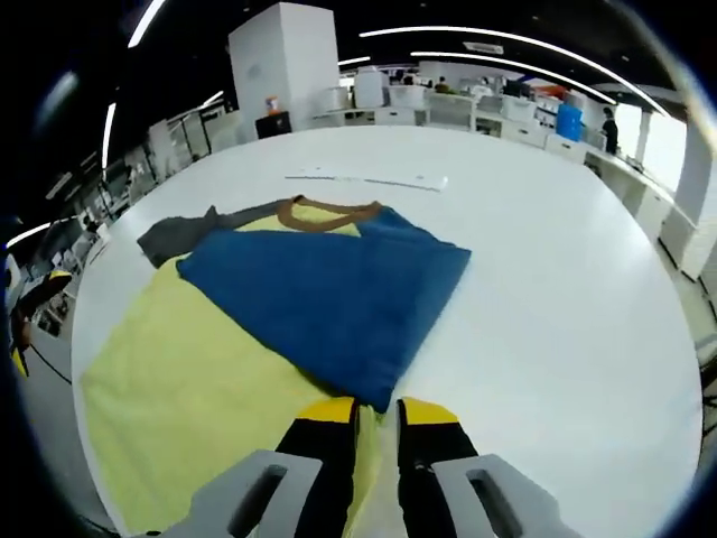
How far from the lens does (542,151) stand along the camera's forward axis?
1.731 ft

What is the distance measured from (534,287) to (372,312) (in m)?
0.136

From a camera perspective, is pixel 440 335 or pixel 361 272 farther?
pixel 361 272

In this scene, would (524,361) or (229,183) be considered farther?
(229,183)

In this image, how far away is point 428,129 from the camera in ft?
2.228

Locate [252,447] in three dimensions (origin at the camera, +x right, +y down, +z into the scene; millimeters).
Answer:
(-67, 90, 99)

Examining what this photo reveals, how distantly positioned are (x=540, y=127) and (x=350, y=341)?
8.019ft

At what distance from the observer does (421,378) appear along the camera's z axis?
127 millimetres

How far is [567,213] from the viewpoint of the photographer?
251 millimetres

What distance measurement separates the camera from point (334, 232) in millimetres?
227

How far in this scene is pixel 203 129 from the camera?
346.0 centimetres

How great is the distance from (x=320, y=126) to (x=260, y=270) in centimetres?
296.0

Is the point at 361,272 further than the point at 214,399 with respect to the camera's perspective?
Yes

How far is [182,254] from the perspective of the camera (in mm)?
248

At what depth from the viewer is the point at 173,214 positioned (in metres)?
0.412

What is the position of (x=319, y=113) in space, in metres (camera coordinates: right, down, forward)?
(-0.583, -1.957, 2.088)

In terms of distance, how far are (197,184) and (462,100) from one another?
1.958 m

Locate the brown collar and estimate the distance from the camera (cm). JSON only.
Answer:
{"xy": [331, 210], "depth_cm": 26.7}
